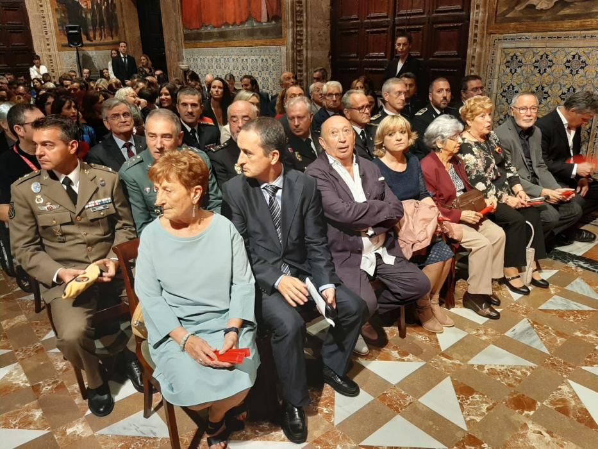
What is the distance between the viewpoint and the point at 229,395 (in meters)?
2.11

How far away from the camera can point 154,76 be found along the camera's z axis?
38.3 ft

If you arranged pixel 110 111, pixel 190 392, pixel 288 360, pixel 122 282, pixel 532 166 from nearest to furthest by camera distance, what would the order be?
pixel 190 392
pixel 288 360
pixel 122 282
pixel 110 111
pixel 532 166

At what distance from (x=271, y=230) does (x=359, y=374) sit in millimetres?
1142

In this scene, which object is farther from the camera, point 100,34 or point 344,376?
point 100,34

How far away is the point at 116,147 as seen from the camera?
3834mm

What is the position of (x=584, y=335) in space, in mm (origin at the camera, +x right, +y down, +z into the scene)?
(2117, 824, 3350)

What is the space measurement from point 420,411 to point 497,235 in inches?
67.9

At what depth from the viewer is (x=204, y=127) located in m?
4.70

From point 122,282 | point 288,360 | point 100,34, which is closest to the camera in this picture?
point 288,360

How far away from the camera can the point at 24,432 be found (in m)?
2.56

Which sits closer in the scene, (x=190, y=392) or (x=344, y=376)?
(x=190, y=392)

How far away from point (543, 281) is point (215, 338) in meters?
3.20

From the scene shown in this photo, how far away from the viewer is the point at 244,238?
2721mm

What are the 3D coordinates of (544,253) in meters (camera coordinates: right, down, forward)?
(2.25, 0.27, 4.14)

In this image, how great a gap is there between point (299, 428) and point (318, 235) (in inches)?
43.4

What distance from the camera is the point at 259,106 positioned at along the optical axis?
18.1 ft

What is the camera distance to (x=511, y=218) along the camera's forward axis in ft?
12.8

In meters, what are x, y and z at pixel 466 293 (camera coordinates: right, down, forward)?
(1.41, 0.58, 3.82)

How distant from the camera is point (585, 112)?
15.4 ft

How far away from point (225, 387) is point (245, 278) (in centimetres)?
54

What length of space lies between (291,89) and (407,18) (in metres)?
3.18
